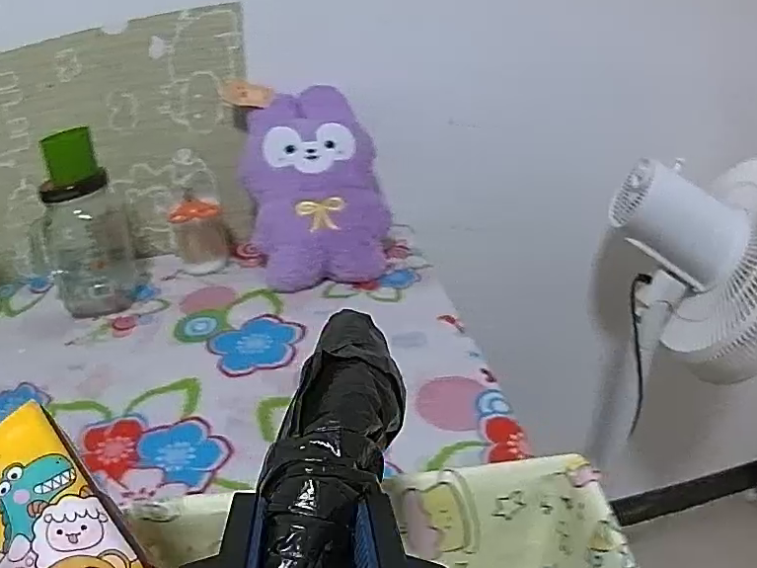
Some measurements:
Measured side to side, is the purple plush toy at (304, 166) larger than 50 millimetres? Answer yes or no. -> yes
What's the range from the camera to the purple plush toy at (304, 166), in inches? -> 22.2
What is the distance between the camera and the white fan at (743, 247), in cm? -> 53.6
